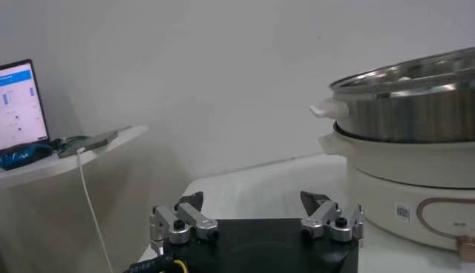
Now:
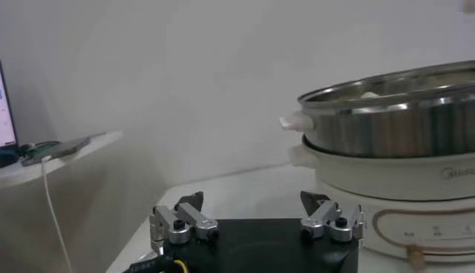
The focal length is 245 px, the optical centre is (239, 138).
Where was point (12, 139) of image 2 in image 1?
[44, 134]
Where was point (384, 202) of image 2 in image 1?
[430, 191]
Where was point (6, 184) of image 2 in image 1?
[46, 174]
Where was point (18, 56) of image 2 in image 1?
[47, 55]
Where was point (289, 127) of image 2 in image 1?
[322, 115]
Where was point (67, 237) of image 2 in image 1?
[96, 229]
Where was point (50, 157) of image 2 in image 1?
[84, 149]
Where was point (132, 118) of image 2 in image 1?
[155, 112]
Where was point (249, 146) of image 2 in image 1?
[272, 138]
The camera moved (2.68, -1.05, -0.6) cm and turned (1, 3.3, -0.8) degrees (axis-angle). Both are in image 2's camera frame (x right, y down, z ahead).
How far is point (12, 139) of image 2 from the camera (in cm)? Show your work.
In image 1: (44, 134)
Lens distortion: small
Corrected for the turn = (44, 134) rotated by (-1, -3.3, 0.8) degrees = (20, 135)
Shift in x = 20 - 12 = 8 px, too small to triangulate
Estimated depth ≈ 66.1 cm
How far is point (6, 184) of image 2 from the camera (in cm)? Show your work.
In image 1: (46, 174)
Lens distortion: small
Corrected for the turn = (46, 174) rotated by (-1, -3.3, 0.8) degrees = (21, 177)
Shift in x = 21 - 6 = 15 px
Pixels from centre = 21 - 239 = -218 px
Depth = (focal length × move right - pixels from centre × move ahead) / shift = (245 × 2.68 - (-218) × (-0.6)) / 15 = (656.6 - 130.8) / 15 = 525.8 / 15 = 35.1 cm
